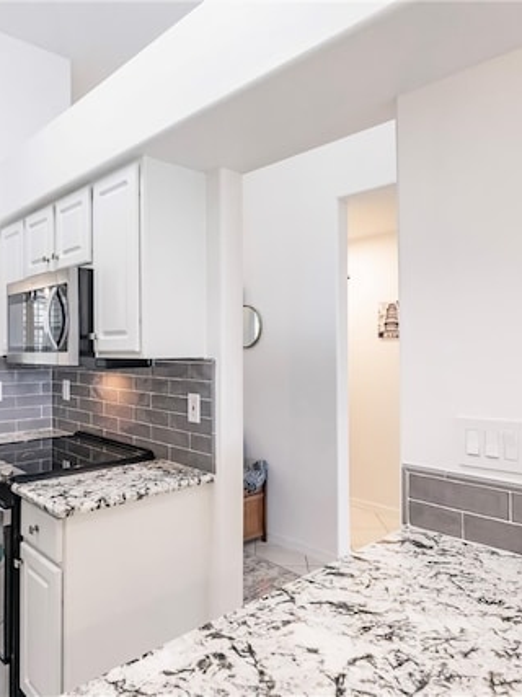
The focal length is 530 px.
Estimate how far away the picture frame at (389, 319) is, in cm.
437.5
